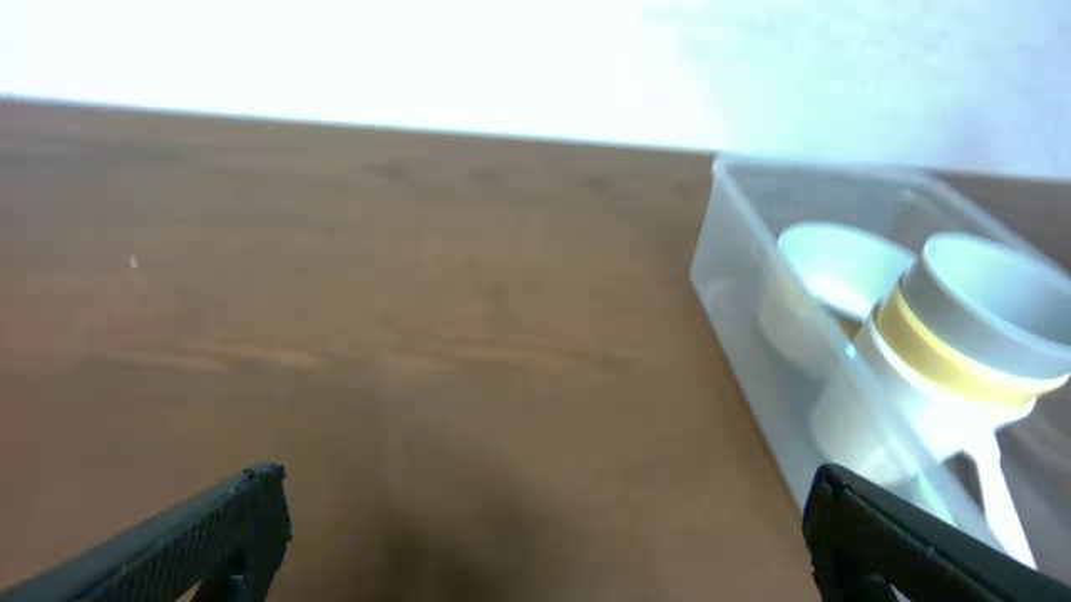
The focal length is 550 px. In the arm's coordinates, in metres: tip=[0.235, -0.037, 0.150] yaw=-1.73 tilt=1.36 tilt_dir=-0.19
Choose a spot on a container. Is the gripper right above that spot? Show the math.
Container: pixel (772, 194)
Spot straight below the gripper: below the picture
Error right in the picture ≈ 0.184 m
Error up in the picture ≈ 0.305 m
Picture right, in the arm's axes = (cos(yaw), sin(yaw)) = (cos(-1.73), sin(-1.73)) = (-0.159, -0.987)
Picture up, in the arm's axes = (-sin(yaw), cos(yaw)) = (0.987, -0.159)
Move = error right × picture right + error up × picture up = 0.184 × (-0.159, -0.987) + 0.305 × (0.987, -0.159) = (0.272, -0.230) m
New position = tip + move = (0.235, -0.037) + (0.272, -0.230) = (0.507, -0.267) m
Length of the move = √(0.272² + (-0.230)²) = 0.356 m
Lined up (within 0.02 m)? 0.356 ≥ 0.02, so no
